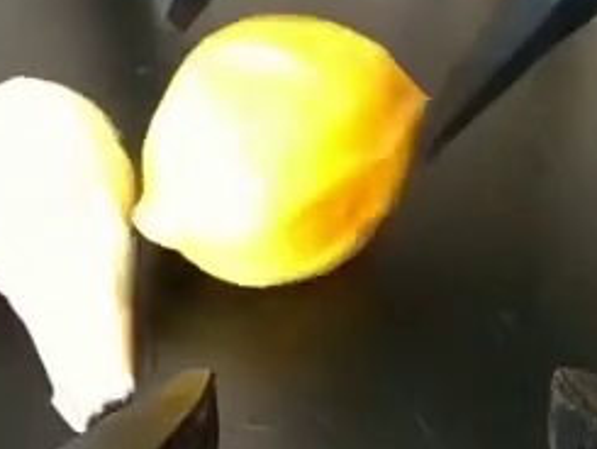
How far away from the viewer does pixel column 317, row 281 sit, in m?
about 0.177 m
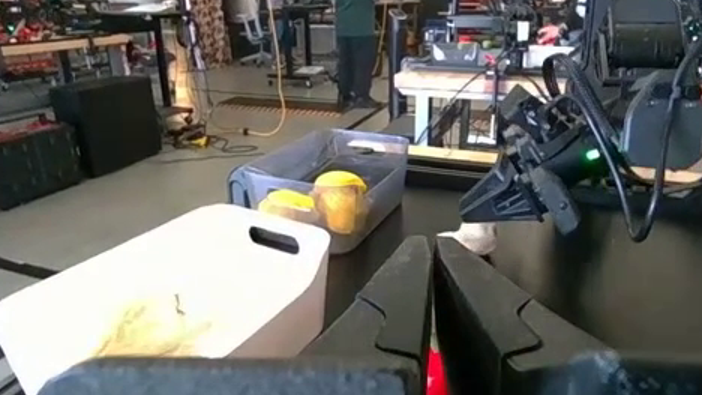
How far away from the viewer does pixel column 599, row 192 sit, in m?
about 0.612 m
